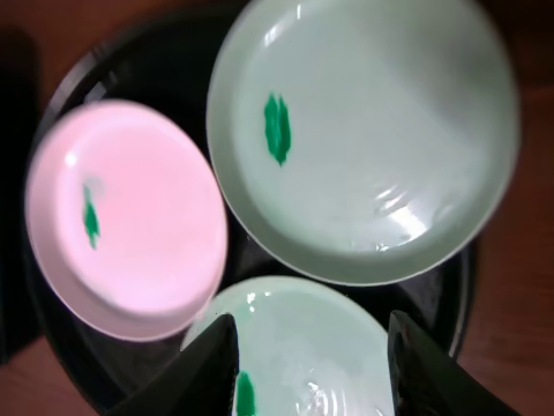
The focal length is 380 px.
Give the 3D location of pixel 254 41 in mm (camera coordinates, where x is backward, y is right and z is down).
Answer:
(-230, -13, -102)

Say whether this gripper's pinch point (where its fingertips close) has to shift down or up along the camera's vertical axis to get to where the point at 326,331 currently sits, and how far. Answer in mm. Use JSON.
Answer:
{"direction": "down", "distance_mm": 52}

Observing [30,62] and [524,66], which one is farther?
[30,62]

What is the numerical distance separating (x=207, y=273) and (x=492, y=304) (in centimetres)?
20.3

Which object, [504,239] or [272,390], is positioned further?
[272,390]

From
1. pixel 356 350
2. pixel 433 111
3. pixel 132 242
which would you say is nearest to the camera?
pixel 433 111

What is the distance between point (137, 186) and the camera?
312 millimetres

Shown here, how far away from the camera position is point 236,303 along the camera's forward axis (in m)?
0.280

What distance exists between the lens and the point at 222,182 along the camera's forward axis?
0.260 m

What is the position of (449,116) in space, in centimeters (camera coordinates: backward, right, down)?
(-19.9, 9.6, -5.1)

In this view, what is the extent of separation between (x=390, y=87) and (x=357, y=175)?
0.189 ft

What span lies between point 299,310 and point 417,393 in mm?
205

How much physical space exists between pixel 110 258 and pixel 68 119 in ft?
0.388

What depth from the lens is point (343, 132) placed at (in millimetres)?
237

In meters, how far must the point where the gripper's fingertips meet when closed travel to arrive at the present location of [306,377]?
0.201

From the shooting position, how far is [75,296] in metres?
0.336

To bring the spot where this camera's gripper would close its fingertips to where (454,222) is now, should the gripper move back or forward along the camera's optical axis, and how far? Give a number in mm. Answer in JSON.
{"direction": "forward", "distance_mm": 112}

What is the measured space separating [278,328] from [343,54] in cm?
19.3

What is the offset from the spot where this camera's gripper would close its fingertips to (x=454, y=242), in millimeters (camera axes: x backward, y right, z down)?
(-108, 92, -15)

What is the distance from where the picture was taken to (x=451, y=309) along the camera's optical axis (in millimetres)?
237

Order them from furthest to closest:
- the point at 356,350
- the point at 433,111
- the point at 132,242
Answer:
the point at 132,242 > the point at 356,350 > the point at 433,111

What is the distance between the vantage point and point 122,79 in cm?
30.7

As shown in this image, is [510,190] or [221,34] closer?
[510,190]

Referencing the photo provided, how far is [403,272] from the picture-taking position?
223mm

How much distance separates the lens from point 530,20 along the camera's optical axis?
204mm

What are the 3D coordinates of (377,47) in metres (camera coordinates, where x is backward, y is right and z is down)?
(-0.210, 0.058, -0.092)

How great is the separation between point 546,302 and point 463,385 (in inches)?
8.53
